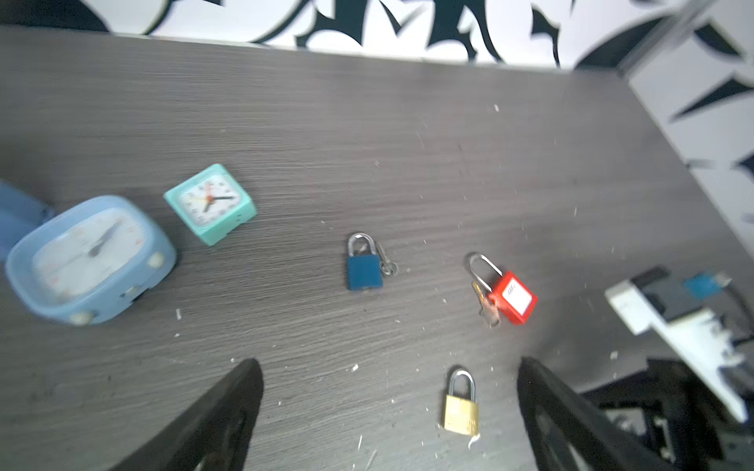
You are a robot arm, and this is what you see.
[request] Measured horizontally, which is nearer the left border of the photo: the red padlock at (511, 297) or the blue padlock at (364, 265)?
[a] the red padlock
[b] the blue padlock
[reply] b
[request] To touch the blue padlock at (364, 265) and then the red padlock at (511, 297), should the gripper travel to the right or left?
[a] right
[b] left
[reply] a
